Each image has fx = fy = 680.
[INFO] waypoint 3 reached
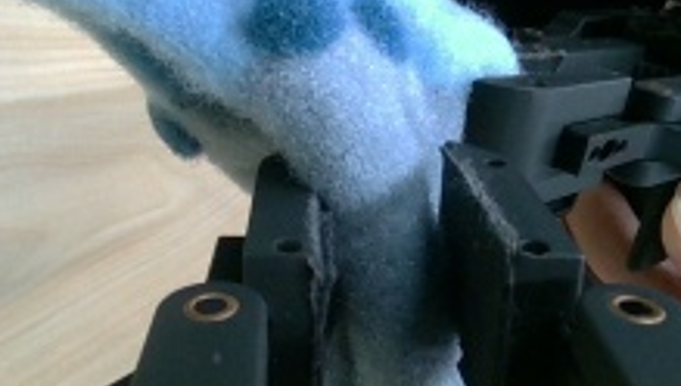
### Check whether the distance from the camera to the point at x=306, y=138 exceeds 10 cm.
no

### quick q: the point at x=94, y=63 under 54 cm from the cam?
yes

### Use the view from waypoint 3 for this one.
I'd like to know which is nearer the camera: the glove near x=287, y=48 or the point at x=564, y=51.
the glove near x=287, y=48

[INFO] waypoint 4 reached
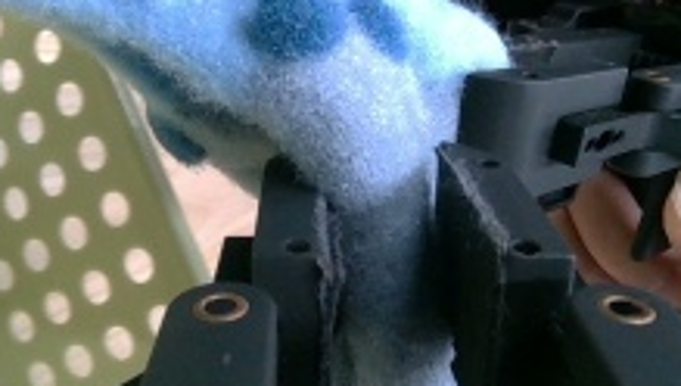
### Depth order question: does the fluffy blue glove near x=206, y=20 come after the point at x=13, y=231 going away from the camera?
no

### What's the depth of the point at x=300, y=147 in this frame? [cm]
8.3 cm

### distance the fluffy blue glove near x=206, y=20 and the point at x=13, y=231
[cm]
12.6 cm

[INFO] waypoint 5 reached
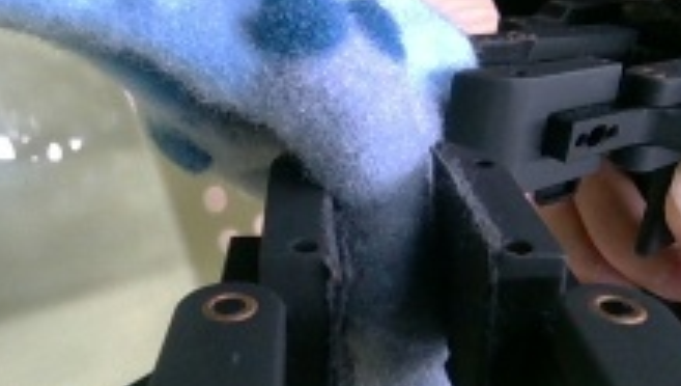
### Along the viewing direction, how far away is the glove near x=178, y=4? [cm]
8.3 cm

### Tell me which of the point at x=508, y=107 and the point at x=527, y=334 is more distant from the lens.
the point at x=508, y=107

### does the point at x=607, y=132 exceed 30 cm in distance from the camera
no

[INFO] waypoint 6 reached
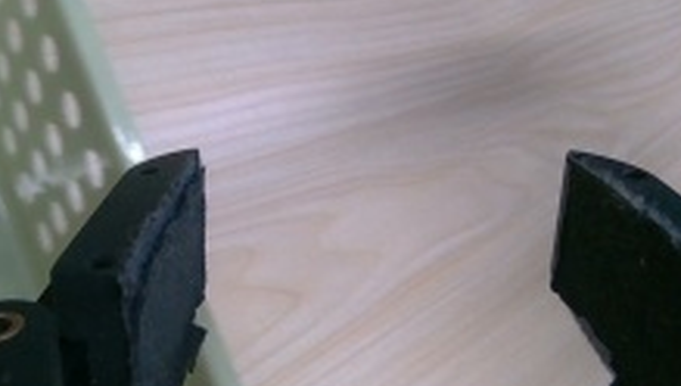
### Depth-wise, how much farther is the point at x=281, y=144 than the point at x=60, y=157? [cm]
10.3 cm

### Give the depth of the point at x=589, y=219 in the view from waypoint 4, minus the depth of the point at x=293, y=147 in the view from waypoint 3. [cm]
11.8 cm

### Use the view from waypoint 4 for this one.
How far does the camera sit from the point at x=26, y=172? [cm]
17.7 cm

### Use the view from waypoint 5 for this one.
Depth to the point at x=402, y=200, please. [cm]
8.7 cm

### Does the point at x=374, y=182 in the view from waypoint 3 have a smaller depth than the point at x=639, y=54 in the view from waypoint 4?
yes

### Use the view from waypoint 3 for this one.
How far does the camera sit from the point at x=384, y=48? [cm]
9.3 cm

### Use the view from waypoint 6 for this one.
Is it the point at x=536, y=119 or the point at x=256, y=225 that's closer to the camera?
the point at x=256, y=225

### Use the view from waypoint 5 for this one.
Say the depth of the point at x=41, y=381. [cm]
18.2 cm

